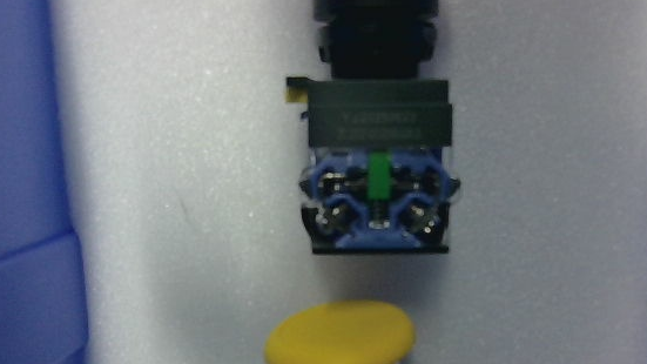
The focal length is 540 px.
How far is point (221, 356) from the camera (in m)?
0.162
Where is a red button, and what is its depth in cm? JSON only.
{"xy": [373, 184], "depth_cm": 12.4}
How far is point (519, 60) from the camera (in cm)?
15.0
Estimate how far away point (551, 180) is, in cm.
15.5
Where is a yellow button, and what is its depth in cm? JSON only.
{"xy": [341, 342], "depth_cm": 13.4}
